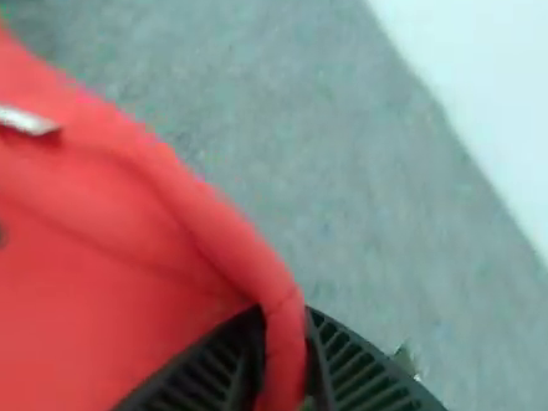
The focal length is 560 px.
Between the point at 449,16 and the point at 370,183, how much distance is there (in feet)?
0.473

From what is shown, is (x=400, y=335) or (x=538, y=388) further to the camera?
(x=538, y=388)

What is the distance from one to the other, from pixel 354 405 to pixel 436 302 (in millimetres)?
303

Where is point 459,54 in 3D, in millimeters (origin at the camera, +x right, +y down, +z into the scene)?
(140, -115, 417)

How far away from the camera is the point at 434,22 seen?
0.413 meters

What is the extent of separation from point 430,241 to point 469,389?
0.106 meters

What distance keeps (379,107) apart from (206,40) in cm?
13.8

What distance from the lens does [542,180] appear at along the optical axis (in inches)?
17.67

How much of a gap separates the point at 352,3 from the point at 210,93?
15.7 cm

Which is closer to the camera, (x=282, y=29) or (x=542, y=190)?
(x=282, y=29)

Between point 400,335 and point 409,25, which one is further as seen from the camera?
point 409,25

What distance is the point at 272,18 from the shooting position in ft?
1.142

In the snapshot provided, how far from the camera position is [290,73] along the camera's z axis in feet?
1.135

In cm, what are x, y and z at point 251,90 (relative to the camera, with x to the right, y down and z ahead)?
(-1.2, -6.6, 32.3)

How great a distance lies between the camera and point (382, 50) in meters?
0.411

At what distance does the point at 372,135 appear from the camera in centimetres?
38.0

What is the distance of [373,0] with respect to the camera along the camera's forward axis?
0.415 m

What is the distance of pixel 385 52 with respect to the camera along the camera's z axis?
0.414 m

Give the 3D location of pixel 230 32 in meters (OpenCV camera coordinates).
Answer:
(-0.024, -0.097, 0.324)

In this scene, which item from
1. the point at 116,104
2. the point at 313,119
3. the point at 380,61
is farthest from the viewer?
the point at 380,61

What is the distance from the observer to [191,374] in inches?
4.09

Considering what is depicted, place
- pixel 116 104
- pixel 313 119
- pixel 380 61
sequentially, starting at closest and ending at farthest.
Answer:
pixel 116 104, pixel 313 119, pixel 380 61

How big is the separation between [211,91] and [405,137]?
6.37 inches
